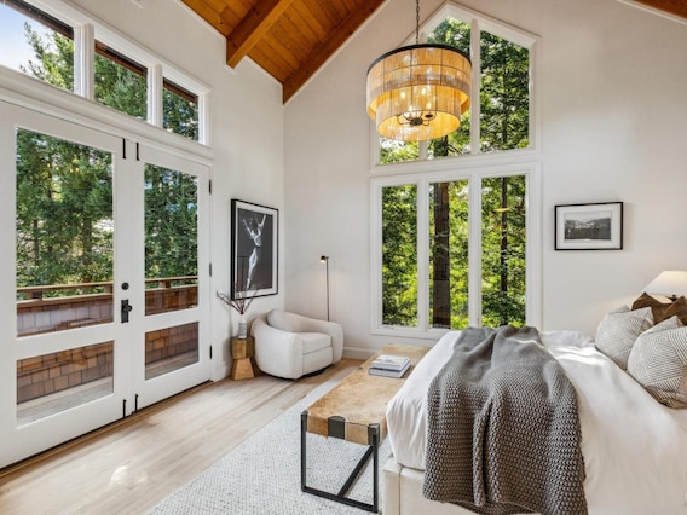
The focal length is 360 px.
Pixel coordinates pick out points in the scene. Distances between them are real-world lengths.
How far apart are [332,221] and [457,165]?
171cm

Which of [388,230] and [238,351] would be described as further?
[388,230]

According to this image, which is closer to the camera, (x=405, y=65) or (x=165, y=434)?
(x=405, y=65)

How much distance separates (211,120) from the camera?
384cm

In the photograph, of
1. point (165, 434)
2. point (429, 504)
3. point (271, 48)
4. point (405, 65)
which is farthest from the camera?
point (271, 48)

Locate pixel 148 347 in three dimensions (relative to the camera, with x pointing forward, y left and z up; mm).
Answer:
(3178, 1714, -790)

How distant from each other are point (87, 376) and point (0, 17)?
2.44m

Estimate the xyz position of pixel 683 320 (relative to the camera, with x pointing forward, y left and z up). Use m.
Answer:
(2.01, -1.86, -0.35)

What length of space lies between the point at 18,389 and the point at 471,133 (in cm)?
461

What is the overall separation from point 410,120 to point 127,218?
2342mm

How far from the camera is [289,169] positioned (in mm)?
5071

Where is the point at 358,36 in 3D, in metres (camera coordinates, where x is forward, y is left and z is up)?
(4.69, -0.19, 2.84)

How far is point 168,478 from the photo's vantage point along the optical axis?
2175 mm

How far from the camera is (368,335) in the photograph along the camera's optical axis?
468cm

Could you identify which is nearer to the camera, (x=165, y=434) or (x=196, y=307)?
(x=165, y=434)

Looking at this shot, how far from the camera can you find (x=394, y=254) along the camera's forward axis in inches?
181

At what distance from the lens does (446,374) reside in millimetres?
1814

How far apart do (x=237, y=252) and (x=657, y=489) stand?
3777 millimetres

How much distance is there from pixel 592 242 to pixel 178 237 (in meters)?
4.07

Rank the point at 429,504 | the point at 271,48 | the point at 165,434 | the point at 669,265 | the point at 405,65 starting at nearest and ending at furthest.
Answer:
the point at 429,504, the point at 405,65, the point at 165,434, the point at 669,265, the point at 271,48

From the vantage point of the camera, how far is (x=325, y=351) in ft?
13.6

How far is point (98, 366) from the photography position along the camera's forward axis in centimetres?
276

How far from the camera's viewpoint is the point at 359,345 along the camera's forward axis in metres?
4.73
